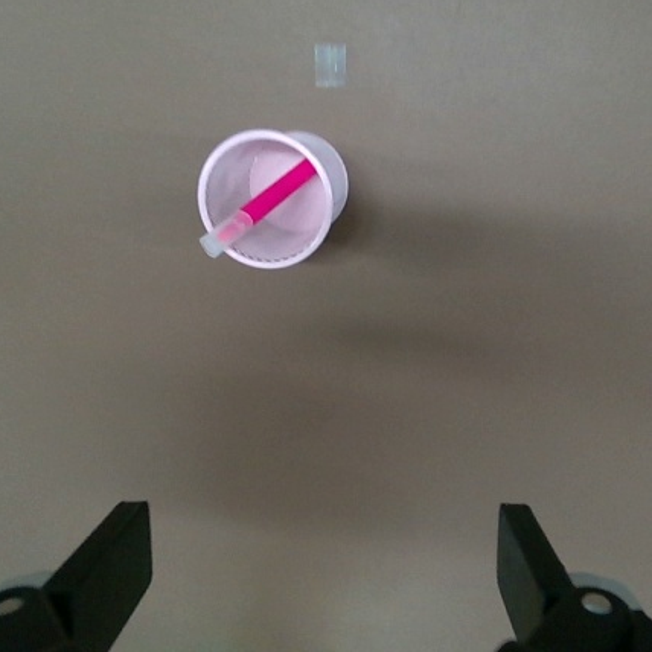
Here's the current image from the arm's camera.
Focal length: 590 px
The end effector points straight at the pink marker after shifting 0.086 metres left and 0.076 metres up.
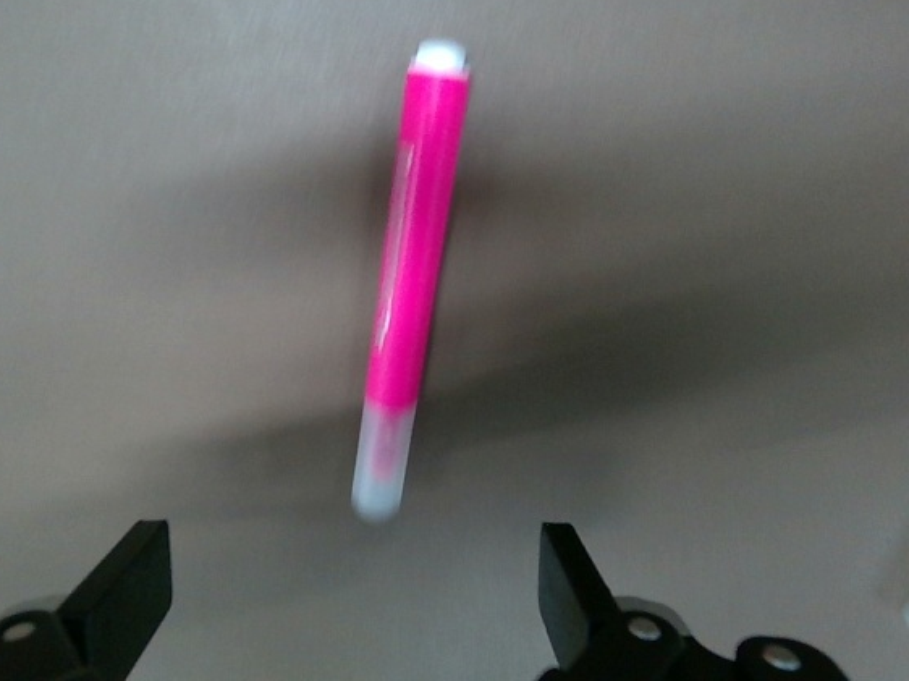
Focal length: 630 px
The end effector points straight at the pink marker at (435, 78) after shifting 0.019 metres right and 0.114 metres up.
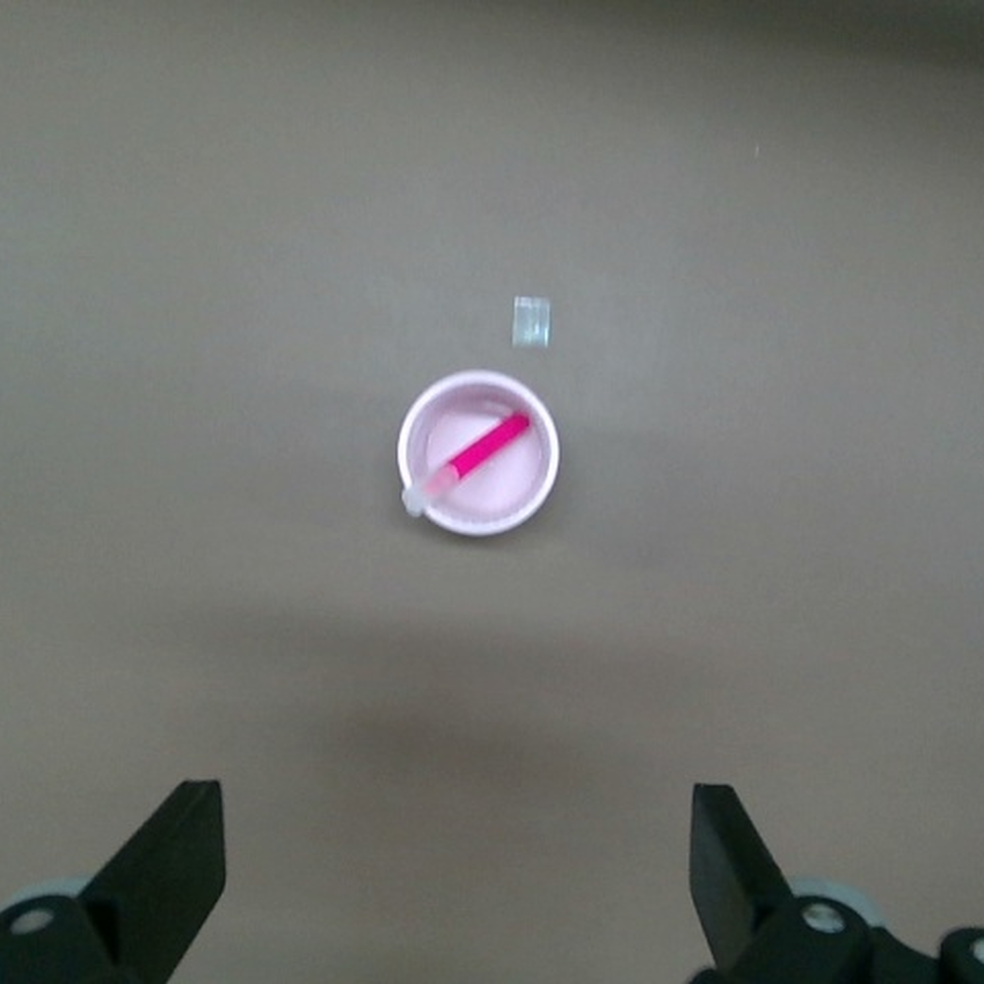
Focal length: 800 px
The end effector points straight at the pink marker after shifting 0.010 metres right and 0.077 metres up.
